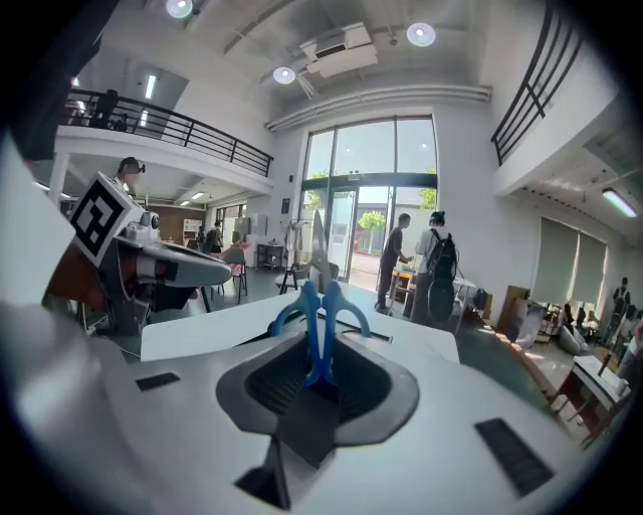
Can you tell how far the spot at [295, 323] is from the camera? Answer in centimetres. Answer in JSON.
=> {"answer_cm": 36.1}
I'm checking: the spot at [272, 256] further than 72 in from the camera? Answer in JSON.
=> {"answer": true}
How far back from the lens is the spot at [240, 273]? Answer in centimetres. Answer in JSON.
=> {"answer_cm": 217.3}
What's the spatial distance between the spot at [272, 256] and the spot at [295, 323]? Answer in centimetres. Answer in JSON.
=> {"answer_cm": 422.2}
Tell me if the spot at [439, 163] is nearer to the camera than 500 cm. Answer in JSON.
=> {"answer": true}
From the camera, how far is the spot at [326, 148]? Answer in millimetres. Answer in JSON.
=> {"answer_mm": 3840}
